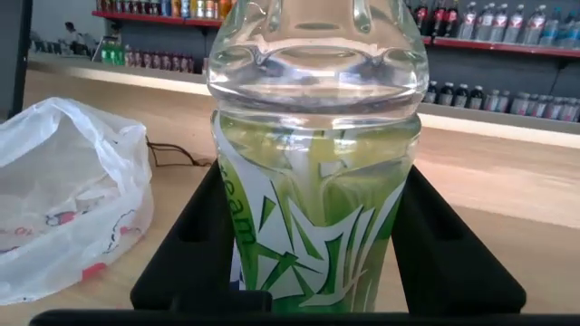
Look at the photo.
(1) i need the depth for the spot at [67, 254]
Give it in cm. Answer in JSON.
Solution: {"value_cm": 27.1}
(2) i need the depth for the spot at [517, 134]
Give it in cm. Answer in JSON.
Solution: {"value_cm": 42.3}
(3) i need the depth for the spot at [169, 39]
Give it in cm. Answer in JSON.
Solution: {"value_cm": 215.4}
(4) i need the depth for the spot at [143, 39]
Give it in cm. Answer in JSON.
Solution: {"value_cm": 217.5}
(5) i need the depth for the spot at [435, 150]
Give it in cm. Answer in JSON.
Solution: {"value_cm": 48.2}
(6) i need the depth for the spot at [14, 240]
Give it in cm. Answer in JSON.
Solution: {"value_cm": 32.5}
